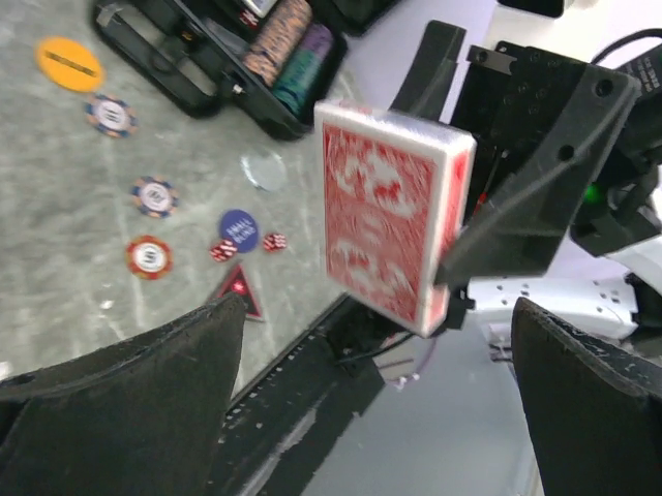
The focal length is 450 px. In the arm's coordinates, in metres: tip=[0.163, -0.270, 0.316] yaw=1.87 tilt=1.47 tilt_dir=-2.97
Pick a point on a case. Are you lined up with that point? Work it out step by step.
Case: at (194, 33)
Where the gripper would land if lowered vertically: (44, 402)
Offset right in the image: about -0.011 m (measured parallel to the ground, though from here the point appears right of the landing spot)
Offset up in the image: about 0.348 m
Image right, in the arm's axes = (cos(yaw), sin(yaw)) = (cos(1.87), sin(1.87)) = (-0.295, 0.956)
Image up, in the arm's axes = (-sin(yaw), cos(yaw)) = (-0.956, -0.295)
Move = offset right * image right + offset up * image up = -0.011 * (-0.295, 0.956) + 0.348 * (-0.956, -0.295) = (-0.329, -0.113) m
Goal = tip + move = (0.163, -0.270) + (-0.329, -0.113) = (-0.166, -0.383) m
Length of the move = sqrt((-0.329)^2 + (-0.113)^2) = 0.348 m
Lined up (within 0.02 m)? 0.348 >= 0.02, so no
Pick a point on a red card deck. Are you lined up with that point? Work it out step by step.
Red card deck: at (395, 159)
Where the gripper would land if lowered vertically: (44, 402)
Offset right in the image: about -0.007 m (measured parallel to the ground, though from here the point appears right of the landing spot)
Offset up in the image: about 0.051 m
Image right, in the arm's axes = (cos(yaw), sin(yaw)) = (cos(1.87), sin(1.87)) = (-0.295, 0.956)
Image up, in the arm's axes = (-sin(yaw), cos(yaw)) = (-0.956, -0.295)
Move = offset right * image right + offset up * image up = -0.007 * (-0.295, 0.956) + 0.051 * (-0.956, -0.295) = (-0.047, -0.022) m
Goal = tip + move = (0.163, -0.270) + (-0.047, -0.022) = (0.116, -0.292) m
Length of the move = sqrt((-0.047)^2 + (-0.022)^2) = 0.052 m
Lined up (within 0.02 m)? 0.052 >= 0.02, so no
